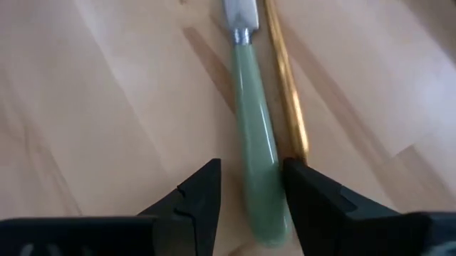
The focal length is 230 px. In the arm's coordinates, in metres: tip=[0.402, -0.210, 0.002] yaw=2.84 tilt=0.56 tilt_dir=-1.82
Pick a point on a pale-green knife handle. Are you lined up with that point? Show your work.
Pale-green knife handle: pixel (258, 149)
Spot straight below the gripper: (254, 167)
Gap right in the image ≈ 0.001 m
Gap up in the image ≈ 0.009 m
Image right, in the arm's axes = (cos(yaw), sin(yaw)) = (cos(2.84), sin(2.84)) = (-0.955, 0.297)
Image up, in the arm's axes = (-sin(yaw), cos(yaw)) = (-0.297, -0.955)
Move = gap right × image right + gap up × image up = 0.001 × (-0.955, 0.297) + 0.009 × (-0.297, -0.955) = (-0.004, -0.008) m
New position = tip + move = (0.402, -0.210) + (-0.004, -0.008) = (0.398, -0.218) m
Length of the move = √((-0.004)² + (-0.008)²) = 0.009 m
Lined up (within 0.02 m)? 0.009 < 0.02, so yes
